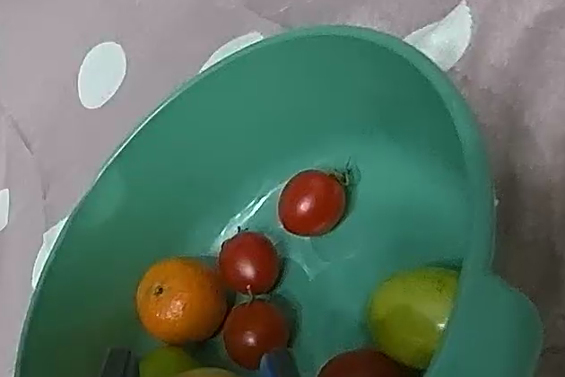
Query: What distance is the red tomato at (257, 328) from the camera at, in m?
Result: 0.216 meters.
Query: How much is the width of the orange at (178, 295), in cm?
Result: 4.2 centimeters.
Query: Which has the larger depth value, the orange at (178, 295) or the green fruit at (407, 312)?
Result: The orange.
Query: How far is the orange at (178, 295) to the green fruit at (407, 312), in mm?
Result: 111 millimeters.
